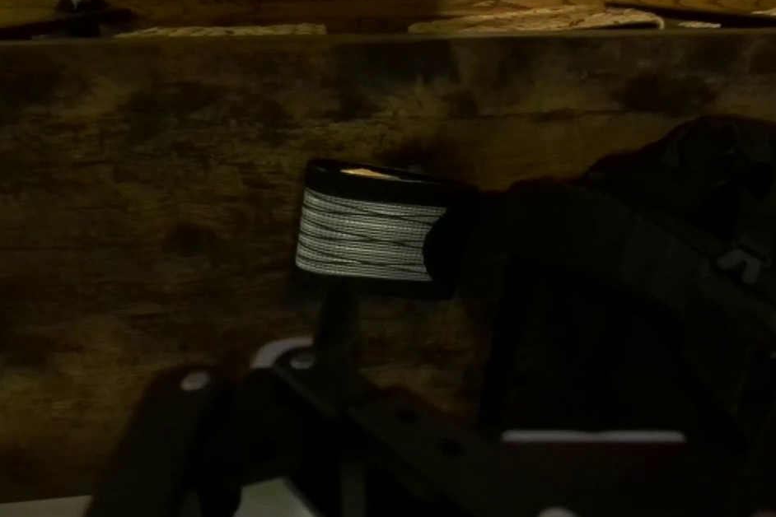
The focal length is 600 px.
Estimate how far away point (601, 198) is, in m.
0.36
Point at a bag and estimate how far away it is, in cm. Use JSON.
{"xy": [736, 194], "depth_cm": 33.3}
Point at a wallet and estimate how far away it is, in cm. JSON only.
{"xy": [371, 239], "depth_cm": 42.5}
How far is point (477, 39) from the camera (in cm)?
39.8
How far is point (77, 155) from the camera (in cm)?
39.0
